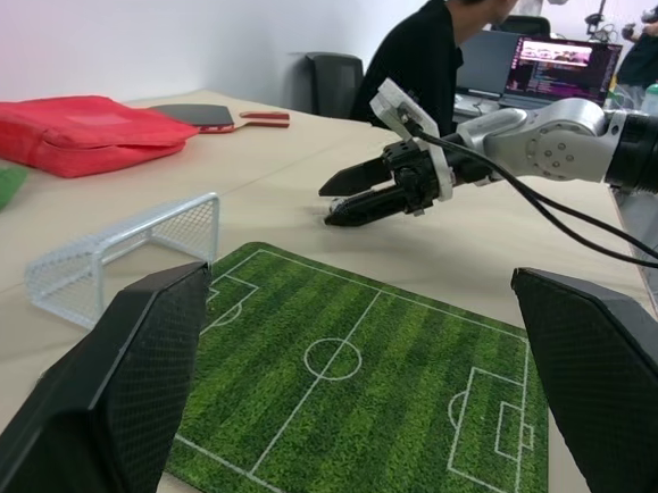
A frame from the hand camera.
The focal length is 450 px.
Report the depth value at the surface at (x=458, y=170). (in cm) Return JSON.

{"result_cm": 38.9}

Estimate the camera's range to the surface at (x=300, y=168). (in cm) Return JSON.

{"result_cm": 58.4}

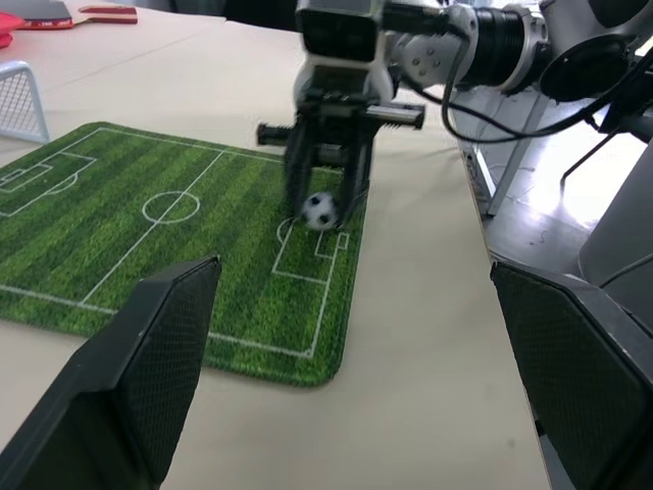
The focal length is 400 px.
Report the depth value at the surface at (x=414, y=59). (in cm) Return JSON.

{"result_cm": 30.3}

Estimate the camera's range to the surface at (x=144, y=221). (in cm) Return JSON.

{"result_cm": 23.4}

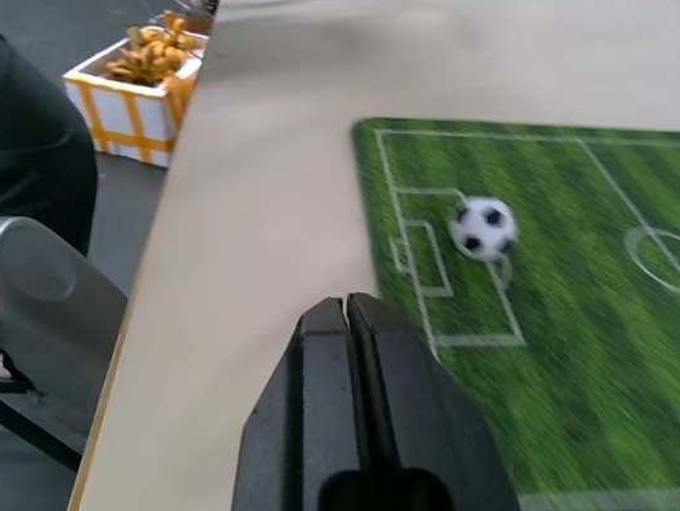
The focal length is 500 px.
Report the depth value at the surface at (x=479, y=323). (in cm) Return JSON.

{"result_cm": 17.0}

Estimate the camera's range to the surface at (x=183, y=390). (in cm) Return JSON.

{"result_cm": 14.9}

